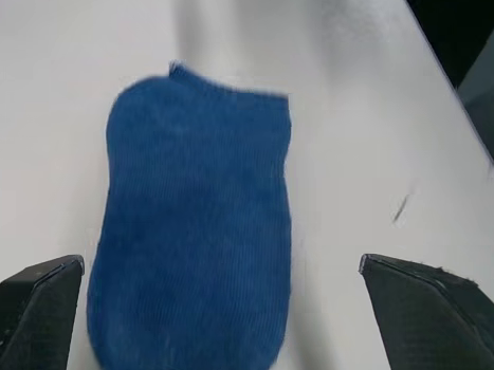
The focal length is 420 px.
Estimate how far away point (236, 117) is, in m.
0.20
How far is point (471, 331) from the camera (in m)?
0.06
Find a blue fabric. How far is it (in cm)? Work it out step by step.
Pixel: (189, 289)
Opposite edges: (103, 228), (290, 249)
Apparent span = √((290 - 103)² + (249 - 228)²) = 188 px
True span ≈ 7.5 cm
Depth = focal length × true span / apparent span = 420 × 7.5 / 188 = 16.8 cm
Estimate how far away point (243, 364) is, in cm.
14.3
